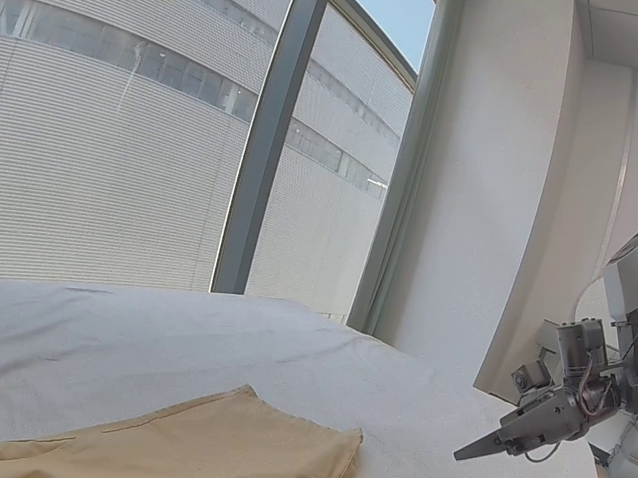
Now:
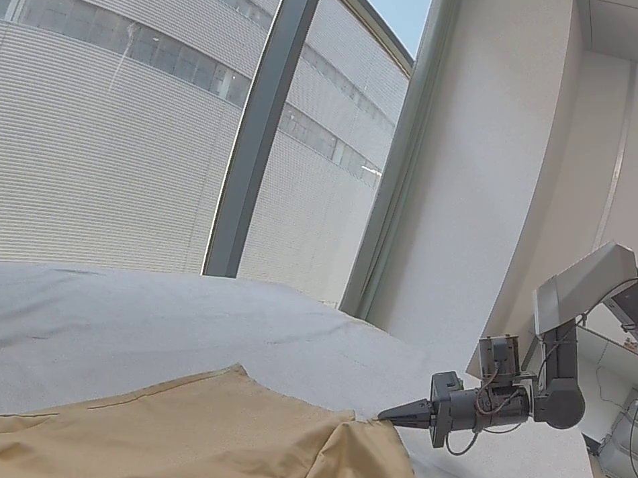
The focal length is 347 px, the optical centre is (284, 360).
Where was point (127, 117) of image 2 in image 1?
[135, 134]
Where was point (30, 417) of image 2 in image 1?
[46, 441]
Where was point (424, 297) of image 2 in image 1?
[431, 309]
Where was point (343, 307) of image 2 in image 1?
[350, 323]
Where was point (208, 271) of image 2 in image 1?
[216, 287]
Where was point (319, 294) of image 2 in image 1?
[326, 309]
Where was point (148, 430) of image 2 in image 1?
[161, 453]
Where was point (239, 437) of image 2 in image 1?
[250, 459]
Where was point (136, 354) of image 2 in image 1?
[147, 375]
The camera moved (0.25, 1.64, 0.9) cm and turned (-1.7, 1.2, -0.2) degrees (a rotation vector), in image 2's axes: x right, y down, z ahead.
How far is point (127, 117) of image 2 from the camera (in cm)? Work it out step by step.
In image 1: (135, 134)
Lens distortion: too large to triangulate
Depth ≈ 99.0 cm
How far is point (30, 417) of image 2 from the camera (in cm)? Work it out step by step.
In image 1: (46, 441)
Lens distortion: too large to triangulate
Depth ≈ 29.3 cm
